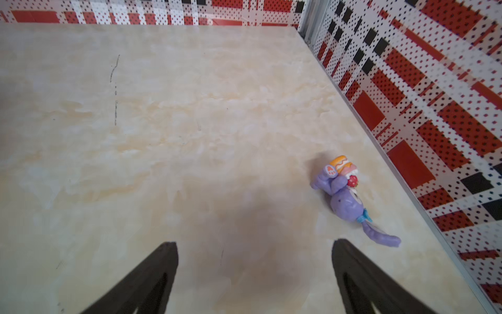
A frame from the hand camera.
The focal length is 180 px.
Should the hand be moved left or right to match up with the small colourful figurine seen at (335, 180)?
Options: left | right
right

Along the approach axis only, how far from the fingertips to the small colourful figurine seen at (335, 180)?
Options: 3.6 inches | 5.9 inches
3.6 inches

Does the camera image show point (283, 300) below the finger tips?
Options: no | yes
yes

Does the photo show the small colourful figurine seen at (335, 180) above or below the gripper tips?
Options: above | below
above

